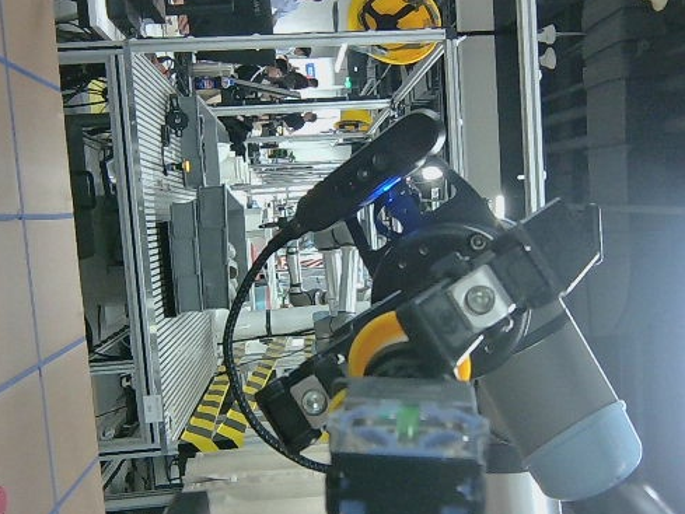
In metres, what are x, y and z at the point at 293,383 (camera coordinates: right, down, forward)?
(-0.018, 0.047, 0.244)

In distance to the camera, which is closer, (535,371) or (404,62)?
(535,371)

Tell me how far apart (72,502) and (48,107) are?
0.69 meters

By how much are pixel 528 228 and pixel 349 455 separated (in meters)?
0.10

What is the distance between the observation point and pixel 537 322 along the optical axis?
0.41 metres

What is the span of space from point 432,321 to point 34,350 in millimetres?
975

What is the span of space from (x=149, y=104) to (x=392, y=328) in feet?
6.37

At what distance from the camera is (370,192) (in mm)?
318

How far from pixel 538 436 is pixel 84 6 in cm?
180.1

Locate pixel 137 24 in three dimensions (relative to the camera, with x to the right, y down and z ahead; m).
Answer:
(-0.631, -0.718, 2.031)

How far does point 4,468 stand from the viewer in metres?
0.90

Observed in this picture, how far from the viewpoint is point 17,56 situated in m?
1.06

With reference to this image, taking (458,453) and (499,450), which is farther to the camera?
(499,450)

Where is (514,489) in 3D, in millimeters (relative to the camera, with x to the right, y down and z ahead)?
(139, 187, 517)

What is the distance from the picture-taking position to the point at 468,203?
32.6 cm

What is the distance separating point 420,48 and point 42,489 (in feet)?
5.22

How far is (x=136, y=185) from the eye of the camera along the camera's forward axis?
1817 millimetres

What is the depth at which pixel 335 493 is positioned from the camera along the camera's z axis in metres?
0.21

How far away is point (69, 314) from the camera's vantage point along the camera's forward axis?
1195 millimetres

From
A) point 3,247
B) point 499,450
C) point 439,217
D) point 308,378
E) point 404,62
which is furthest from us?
point 404,62

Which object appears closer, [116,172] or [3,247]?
[3,247]

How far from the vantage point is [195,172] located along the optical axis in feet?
8.00

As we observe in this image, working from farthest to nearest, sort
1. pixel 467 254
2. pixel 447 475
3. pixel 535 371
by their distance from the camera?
pixel 535 371
pixel 467 254
pixel 447 475
